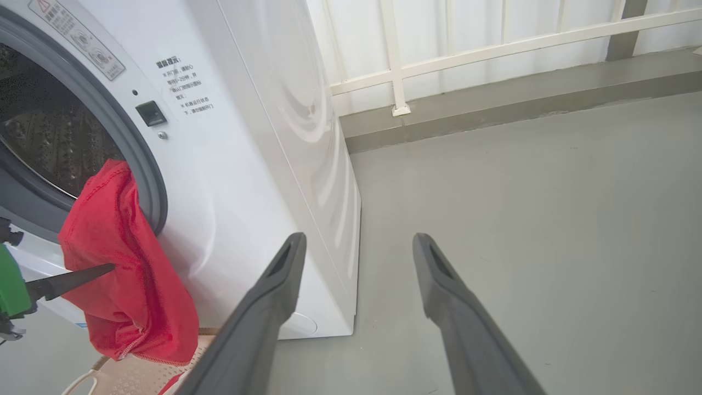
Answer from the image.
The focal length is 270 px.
The distance from the camera to the point at column 627, row 240 comes out to 48 cm.
The distance from the camera to the point at column 75, row 161 comes out to 47 cm.
The distance from the camera to the point at column 418, row 95 comes out to 102 cm.
The distance from the camera to the point at column 549, row 267 comes out to 48 cm.
The distance from the camera to the point at column 595, row 198 comes out to 58 cm.
The distance from the camera to the point at column 432, row 201 comes out to 71 cm.
